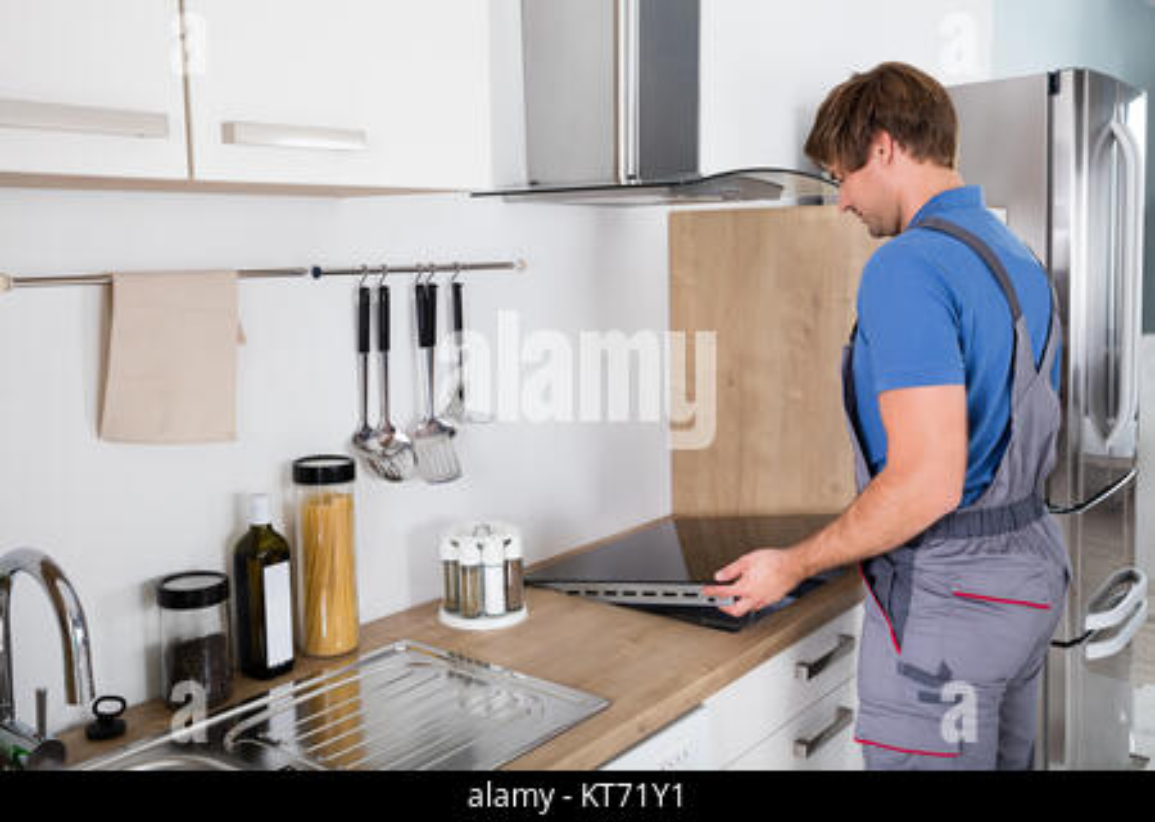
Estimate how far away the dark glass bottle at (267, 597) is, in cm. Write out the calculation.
Edge pixels: (258, 494), (266, 679)
Real span ≈ 26.3 cm
Apparent span = √((266 − 258)² + (679 − 494)²) = 185 px
Focal length ≈ 1090 px
Depth = focal length × real span ÷ apparent span = 1090 × 26.3 ÷ 185 = 155.0 cm
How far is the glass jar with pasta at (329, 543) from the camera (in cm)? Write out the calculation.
Edge pixels: (323, 454), (327, 658)
Real span ≈ 30.8 cm
Apparent span = √((327 − 323)² + (658 − 454)²) = 204 px
Depth = focal length × real span ÷ apparent span = 1090 × 30.8 ÷ 204 = 164.6 cm
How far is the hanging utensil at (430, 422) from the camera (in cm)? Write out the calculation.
Edge pixels: (416, 283), (441, 483)
Real span ≈ 34.9 cm
Apparent span = √((441 − 416)² + (483 − 283)²) = 202 px
Depth = focal length × real span ÷ apparent span = 1090 × 34.9 ÷ 202 = 188.3 cm
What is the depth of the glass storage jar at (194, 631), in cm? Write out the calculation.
Edge pixels: (202, 570), (209, 708)
Real span ≈ 18.6 cm
Apparent span = √((209 − 202)² + (708 − 570)²) = 138 px
Depth = focal length × real span ÷ apparent span = 1090 × 18.6 ÷ 138 = 146.9 cm
